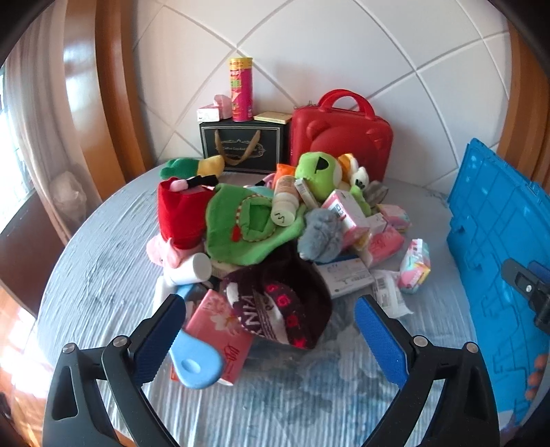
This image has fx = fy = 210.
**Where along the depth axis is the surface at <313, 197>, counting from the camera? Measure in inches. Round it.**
16 in

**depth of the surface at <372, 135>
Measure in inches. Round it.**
19 in

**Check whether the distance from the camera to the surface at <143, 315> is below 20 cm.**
No

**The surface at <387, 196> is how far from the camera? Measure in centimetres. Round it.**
61 cm

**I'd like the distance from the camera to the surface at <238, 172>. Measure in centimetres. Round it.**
69 cm

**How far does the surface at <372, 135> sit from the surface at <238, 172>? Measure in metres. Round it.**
0.44 m

